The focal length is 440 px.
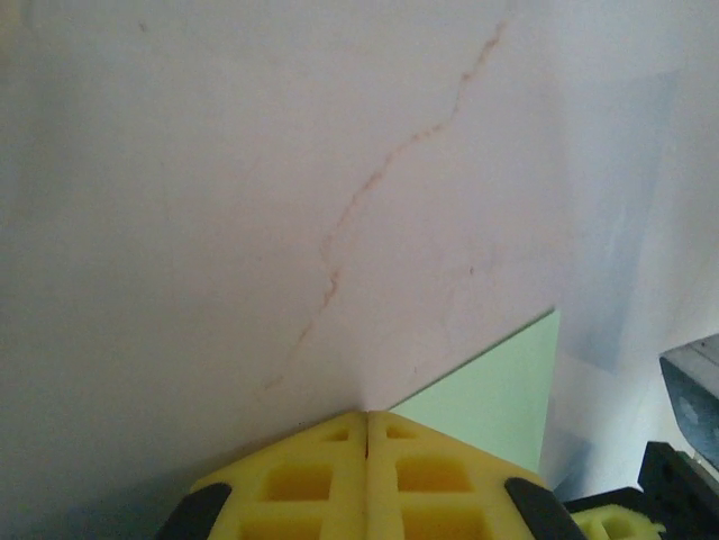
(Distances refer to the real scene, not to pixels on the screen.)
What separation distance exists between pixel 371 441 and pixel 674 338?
29.7 cm

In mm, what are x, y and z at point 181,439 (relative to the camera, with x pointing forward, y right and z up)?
(67, -27, -26)

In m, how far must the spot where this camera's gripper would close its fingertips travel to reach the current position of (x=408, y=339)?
0.02

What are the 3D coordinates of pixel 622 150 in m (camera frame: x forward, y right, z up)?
(0.156, 0.094, 0.042)

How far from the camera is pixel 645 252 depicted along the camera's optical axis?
0.20 metres

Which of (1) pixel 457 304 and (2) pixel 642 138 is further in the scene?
(2) pixel 642 138

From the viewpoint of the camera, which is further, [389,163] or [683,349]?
[683,349]

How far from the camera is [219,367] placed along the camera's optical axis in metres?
0.07

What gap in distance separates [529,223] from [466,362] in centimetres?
4.2

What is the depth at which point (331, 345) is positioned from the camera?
83 millimetres

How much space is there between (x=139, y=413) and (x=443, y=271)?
0.218 feet

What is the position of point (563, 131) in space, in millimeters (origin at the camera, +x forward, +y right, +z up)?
(123, 57, 39)

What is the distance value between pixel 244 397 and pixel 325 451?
0.02m

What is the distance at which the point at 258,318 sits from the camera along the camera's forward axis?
0.07m

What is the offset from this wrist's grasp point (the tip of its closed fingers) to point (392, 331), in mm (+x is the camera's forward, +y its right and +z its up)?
(0, 5, 22)

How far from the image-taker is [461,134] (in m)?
0.09

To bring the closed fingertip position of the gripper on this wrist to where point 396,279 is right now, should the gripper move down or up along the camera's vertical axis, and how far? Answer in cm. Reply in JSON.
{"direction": "up", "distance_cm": 3.3}

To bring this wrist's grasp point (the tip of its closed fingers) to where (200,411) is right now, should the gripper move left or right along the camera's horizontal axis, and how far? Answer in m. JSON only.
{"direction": "left", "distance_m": 0.026}

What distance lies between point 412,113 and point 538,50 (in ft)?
0.15

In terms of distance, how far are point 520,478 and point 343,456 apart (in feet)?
0.09

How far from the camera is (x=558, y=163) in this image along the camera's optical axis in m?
0.13

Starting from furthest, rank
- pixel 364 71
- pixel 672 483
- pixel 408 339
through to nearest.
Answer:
1. pixel 672 483
2. pixel 408 339
3. pixel 364 71

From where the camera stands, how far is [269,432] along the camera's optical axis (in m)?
0.08

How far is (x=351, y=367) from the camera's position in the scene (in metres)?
0.09

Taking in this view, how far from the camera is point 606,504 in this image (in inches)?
6.90

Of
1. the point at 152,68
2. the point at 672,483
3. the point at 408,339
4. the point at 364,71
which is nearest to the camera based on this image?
the point at 152,68

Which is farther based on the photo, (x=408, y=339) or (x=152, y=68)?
(x=408, y=339)
